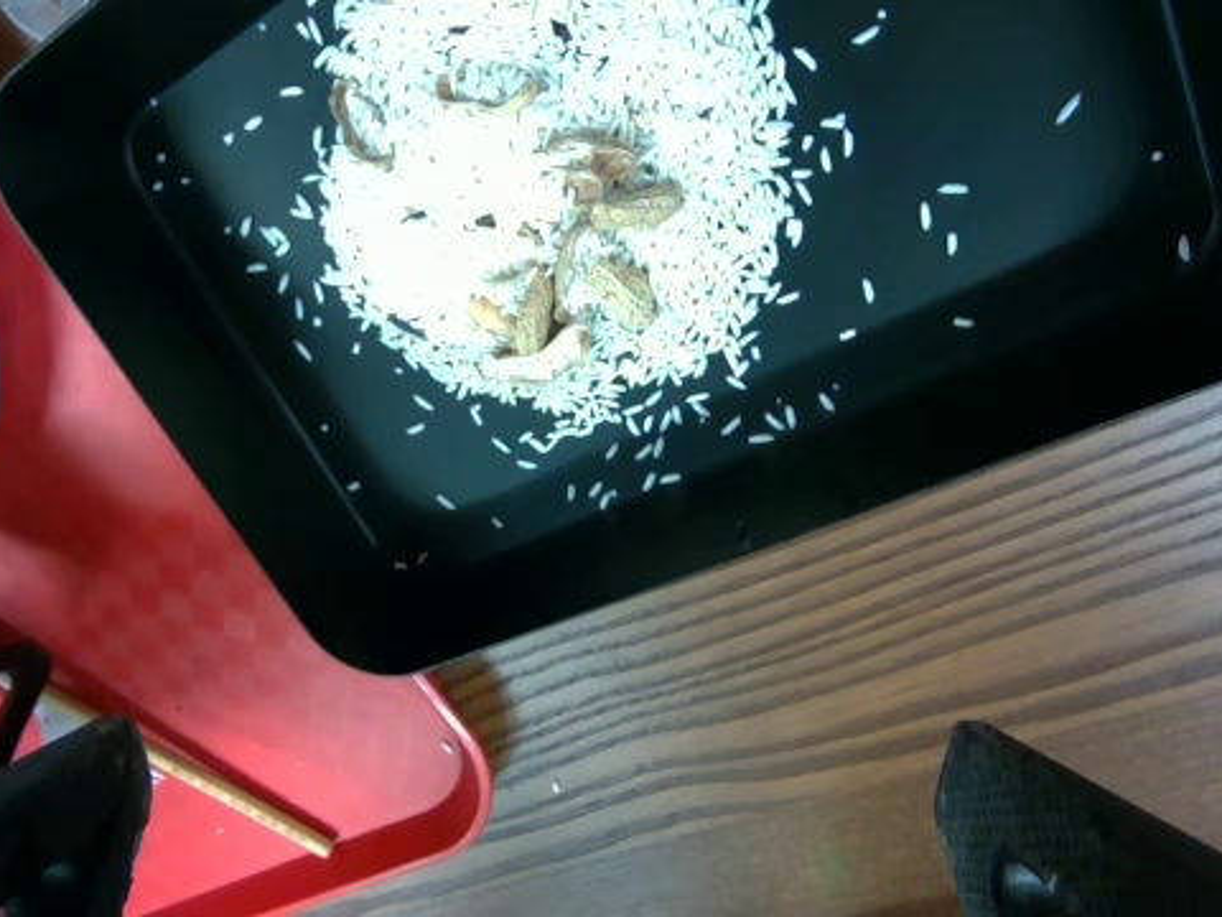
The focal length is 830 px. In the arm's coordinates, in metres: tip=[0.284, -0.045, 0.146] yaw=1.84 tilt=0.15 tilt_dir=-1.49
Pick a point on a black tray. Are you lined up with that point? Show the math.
Black tray: at (1220, 80)
Going straight down, the gripper lands at: (627, 371)
Offset right in the picture ≈ 0.128 m
Offset up in the picture ≈ 0.076 m
Picture right, in the arm's axes = (cos(yaw), sin(yaw)) = (cos(1.84), sin(1.84)) = (-0.266, 0.964)
Picture up, in the arm's axes = (-sin(yaw), cos(yaw)) = (-0.964, -0.266)
Move = offset right × picture right + offset up × picture up = 0.128 × (-0.266, 0.964) + 0.076 × (-0.964, -0.266) = (-0.107, 0.103) m
New position = tip + move = (0.284, -0.045) + (-0.107, 0.103) = (0.177, 0.058) m
Length of the move = √((-0.107)² + 0.103²) = 0.149 m
Lined up (within 0.02 m)? 0.149 ≥ 0.02, so no
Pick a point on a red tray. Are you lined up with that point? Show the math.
Red tray: at (82, 551)
Going straight down, the gripper lands at: (627, 371)
Offset right in the picture ≈ -0.196 m
Offset up in the picture ≈ -0.081 m
Picture right, in the arm's axes = (cos(yaw), sin(yaw)) = (cos(1.84), sin(1.84)) = (-0.266, 0.964)
Picture up, in the arm's axes = (-sin(yaw), cos(yaw)) = (-0.964, -0.266)
Move = offset right × picture right + offset up × picture up = -0.196 × (-0.266, 0.964) + (-0.081) × (-0.964, -0.266) = (0.130, -0.167) m
New position = tip + move = (0.284, -0.045) + (0.130, -0.167) = (0.414, -0.212) m
Length of the move = √(0.130² + (-0.167)²) = 0.212 m
Lined up (within 0.02 m)? 0.212 ≥ 0.02, so no
